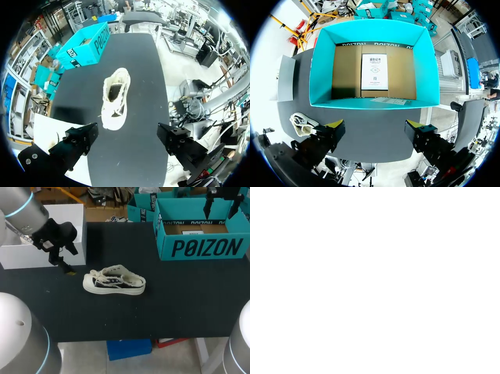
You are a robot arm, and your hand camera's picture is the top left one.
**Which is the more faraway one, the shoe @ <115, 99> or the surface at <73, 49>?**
The surface at <73, 49>

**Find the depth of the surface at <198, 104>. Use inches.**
28.9in

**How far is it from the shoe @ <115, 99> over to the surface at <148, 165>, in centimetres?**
30.3cm

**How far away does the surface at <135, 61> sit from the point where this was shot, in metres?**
0.443m

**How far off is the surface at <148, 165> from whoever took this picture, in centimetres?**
24.1cm

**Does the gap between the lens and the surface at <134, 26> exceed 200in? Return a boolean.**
False

